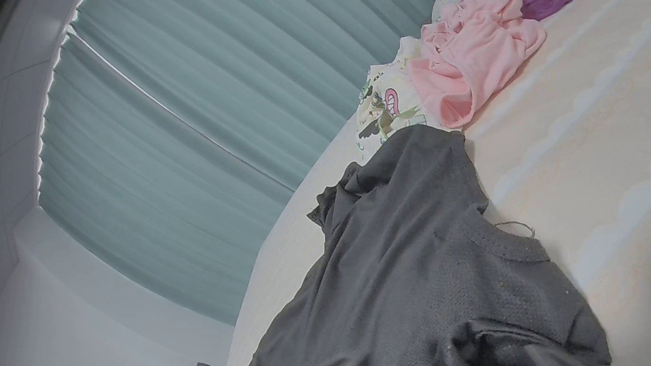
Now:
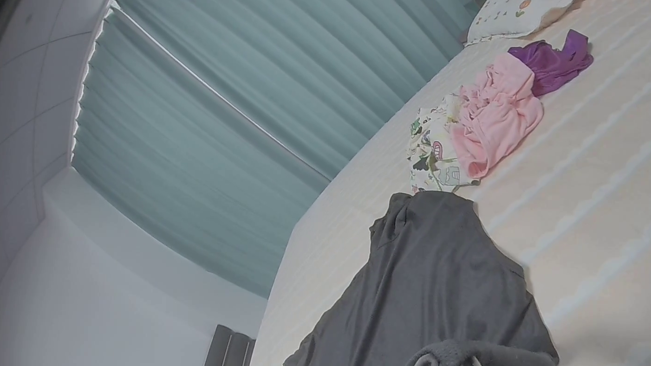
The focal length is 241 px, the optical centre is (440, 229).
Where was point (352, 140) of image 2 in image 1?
[316, 146]
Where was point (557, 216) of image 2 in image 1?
[646, 149]
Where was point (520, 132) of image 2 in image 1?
[519, 53]
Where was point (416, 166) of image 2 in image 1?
[363, 133]
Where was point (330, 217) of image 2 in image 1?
[286, 231]
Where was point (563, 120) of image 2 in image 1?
[581, 31]
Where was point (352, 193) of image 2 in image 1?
[308, 199]
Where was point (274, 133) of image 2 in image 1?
[232, 147]
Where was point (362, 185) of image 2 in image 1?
[317, 188]
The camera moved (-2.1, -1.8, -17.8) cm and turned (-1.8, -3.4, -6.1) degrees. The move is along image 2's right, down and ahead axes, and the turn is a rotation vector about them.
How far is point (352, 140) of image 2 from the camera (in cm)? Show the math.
Match in image 1: (316, 146)
Lens distortion: too large to triangulate
Estimated depth ≈ 159.3 cm
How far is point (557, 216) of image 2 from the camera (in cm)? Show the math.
Match in image 1: (646, 149)
Lens distortion: too large to triangulate
Estimated depth ≈ 27.1 cm
